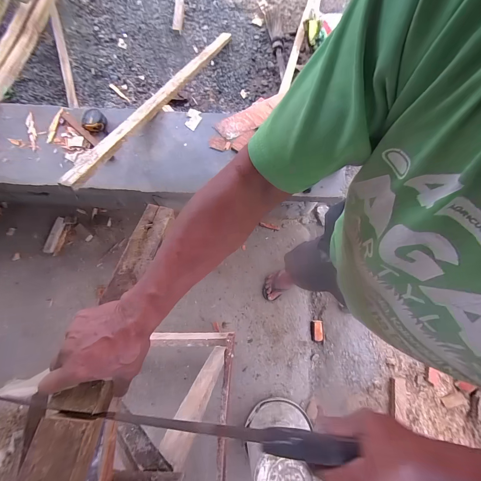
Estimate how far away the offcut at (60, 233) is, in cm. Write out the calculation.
Opposite edges: (68, 216), (48, 254)
True size ≈ 23.2 cm
Apparent size = sqrt((68 - 48)^2 + (254 - 216)^2) = 43 px
Focal length ≈ 240 px
Depth = focal length * true size / apparent size = 240 * 23.2 / 43 = 129.5 cm
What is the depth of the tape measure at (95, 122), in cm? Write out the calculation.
Opposite edges: (81, 120), (107, 121)
True size ≈ 10.0 cm
Apparent size = sqrt((107 - 81)^2 + (121 - 120)^2) = 26 px
Depth = focal length * true size / apparent size = 240 * 10.0 / 26 = 92.3 cm
